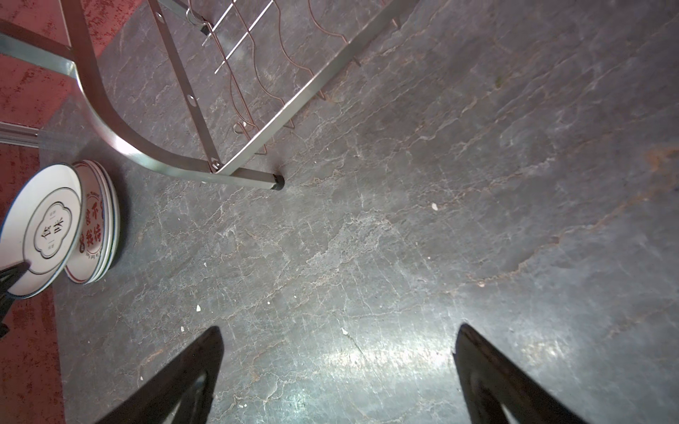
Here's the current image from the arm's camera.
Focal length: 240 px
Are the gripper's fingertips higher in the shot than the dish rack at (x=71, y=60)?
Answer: No.
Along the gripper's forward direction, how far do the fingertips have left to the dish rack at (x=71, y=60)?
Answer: 10.1 centimeters.
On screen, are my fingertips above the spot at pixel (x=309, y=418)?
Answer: Yes.
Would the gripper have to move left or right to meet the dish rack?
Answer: Left.
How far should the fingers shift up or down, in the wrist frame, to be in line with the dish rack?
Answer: 9.8 centimeters up.
